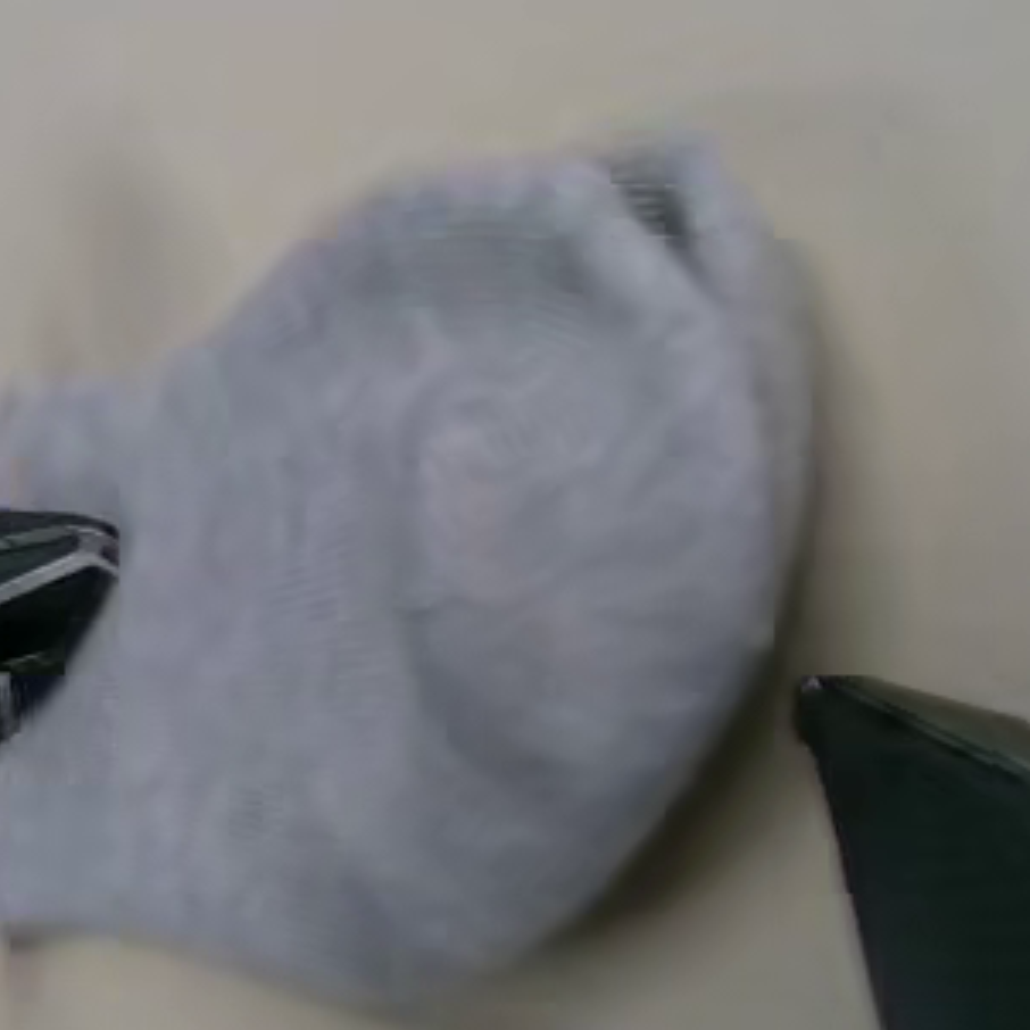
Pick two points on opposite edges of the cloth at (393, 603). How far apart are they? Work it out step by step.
Actual size: about 8.7 cm
Edge pixels: (384, 1000), (404, 186)
Size in pixels = sqrt((404 - 384)^2 + (1000 - 186)^2) = 814 px
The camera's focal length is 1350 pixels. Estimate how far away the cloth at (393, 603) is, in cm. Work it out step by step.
Depth = focal length * actual size / size in pixels = 1350 * 8.7 / 814 = 14.4 cm
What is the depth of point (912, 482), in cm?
10.1
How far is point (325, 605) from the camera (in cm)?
15.8
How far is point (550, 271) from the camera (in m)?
0.124
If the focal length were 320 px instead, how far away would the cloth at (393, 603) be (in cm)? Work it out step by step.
Depth = focal length * actual size / size in pixels = 320 * 8.7 / 814 = 3.4 cm
